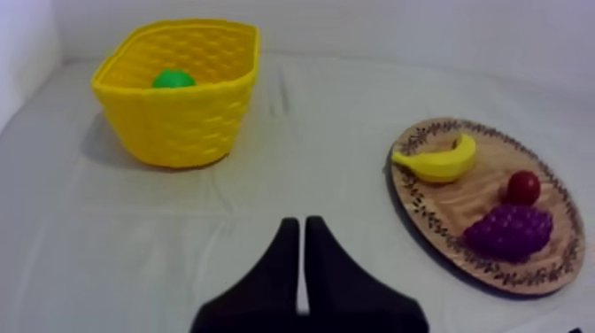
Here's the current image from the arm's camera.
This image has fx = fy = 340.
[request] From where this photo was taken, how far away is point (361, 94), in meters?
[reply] 0.594 m from the camera.
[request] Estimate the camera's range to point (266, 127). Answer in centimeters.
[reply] That's 49.5 cm.
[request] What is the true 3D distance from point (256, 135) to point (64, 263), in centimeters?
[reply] I get 30.6 cm.
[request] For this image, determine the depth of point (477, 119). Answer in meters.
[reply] Roughly 0.579 m.
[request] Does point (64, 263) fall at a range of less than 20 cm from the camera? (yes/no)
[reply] No
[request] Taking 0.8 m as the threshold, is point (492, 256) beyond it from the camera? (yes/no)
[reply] No
